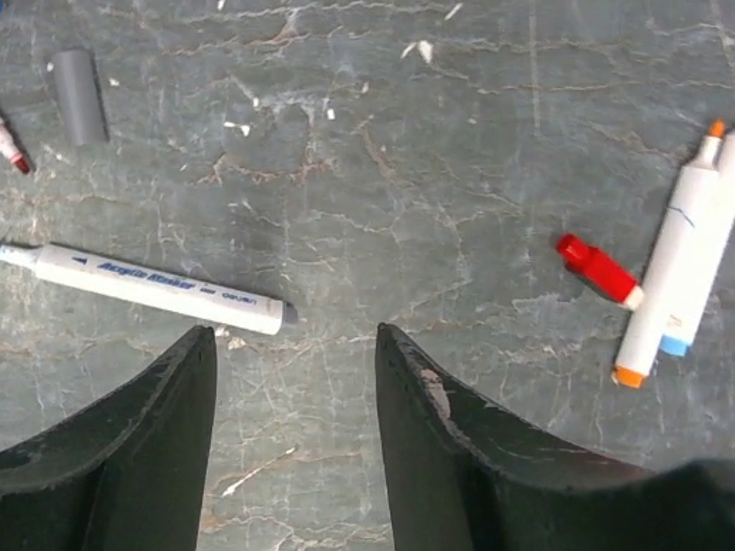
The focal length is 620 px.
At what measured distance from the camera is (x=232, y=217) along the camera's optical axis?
0.718ft

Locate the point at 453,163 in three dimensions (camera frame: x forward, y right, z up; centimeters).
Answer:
(23.7, 3.2, 4.3)

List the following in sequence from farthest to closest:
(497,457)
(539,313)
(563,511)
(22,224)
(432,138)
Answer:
(539,313), (432,138), (22,224), (497,457), (563,511)

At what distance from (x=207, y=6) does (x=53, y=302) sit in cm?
11.6

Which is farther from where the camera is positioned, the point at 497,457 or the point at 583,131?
the point at 583,131

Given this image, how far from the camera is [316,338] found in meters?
0.236

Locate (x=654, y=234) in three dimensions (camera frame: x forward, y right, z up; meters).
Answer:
(0.266, 0.117, 0.017)

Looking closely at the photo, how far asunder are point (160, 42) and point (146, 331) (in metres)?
0.102

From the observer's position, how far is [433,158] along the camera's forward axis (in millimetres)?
235

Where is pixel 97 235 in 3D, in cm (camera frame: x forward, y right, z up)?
(20.7, -9.5, 1.4)

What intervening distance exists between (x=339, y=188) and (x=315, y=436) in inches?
3.84

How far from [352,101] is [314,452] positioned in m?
0.136

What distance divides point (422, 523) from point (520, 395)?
181 millimetres

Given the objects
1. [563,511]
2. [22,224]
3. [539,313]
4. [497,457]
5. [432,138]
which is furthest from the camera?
[539,313]

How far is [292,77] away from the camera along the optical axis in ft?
0.706

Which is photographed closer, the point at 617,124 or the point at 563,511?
the point at 563,511

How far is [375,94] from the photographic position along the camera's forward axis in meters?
0.224

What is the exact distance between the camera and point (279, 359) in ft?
0.766

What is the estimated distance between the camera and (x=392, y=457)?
0.117 m

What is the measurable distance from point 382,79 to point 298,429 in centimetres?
13.7

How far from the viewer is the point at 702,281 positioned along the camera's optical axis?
0.263m

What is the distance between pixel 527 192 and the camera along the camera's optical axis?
0.248 meters
